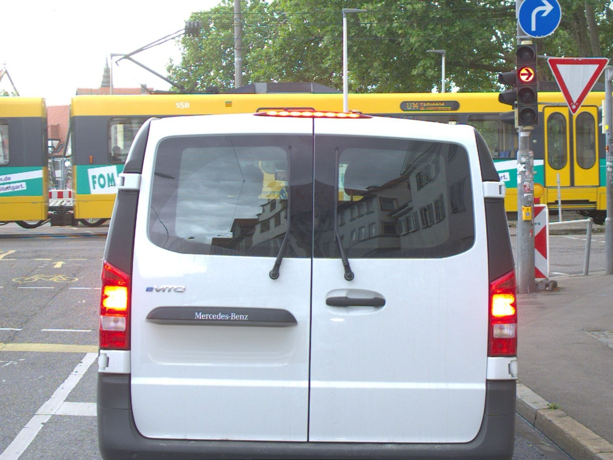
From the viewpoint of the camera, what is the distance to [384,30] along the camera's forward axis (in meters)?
44.0

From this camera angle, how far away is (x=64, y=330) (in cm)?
1349

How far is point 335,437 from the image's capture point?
5.45 meters

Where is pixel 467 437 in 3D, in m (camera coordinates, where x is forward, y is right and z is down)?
(5.54, 0.68, 0.87)

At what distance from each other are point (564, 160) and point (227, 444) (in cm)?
2859

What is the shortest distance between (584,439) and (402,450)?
2656mm

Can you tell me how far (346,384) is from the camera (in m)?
5.47

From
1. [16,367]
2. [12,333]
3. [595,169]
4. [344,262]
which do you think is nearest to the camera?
[344,262]

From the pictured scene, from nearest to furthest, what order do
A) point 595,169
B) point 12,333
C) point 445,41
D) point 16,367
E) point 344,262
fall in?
point 344,262, point 16,367, point 12,333, point 595,169, point 445,41

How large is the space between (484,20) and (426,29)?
2.03 meters

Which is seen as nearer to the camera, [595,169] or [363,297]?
[363,297]

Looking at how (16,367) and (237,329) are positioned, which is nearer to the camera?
(237,329)

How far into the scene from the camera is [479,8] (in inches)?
1657

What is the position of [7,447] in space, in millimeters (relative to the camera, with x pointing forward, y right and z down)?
(7764, -1771, 1283)

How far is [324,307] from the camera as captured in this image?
5459 mm

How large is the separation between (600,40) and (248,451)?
44.8m

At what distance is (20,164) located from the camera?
104 ft

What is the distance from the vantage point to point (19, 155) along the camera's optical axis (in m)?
31.6

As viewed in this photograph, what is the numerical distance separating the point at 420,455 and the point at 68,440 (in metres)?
3.24

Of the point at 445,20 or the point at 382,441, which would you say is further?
the point at 445,20

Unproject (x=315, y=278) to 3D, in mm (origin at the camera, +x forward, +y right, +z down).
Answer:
(5426, 39, 198)

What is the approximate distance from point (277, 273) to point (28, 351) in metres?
6.84

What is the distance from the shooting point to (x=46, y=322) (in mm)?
14084
